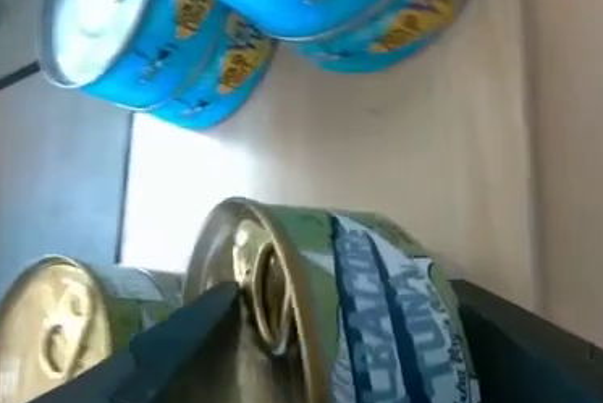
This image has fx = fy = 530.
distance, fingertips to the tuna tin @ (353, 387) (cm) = 3.2
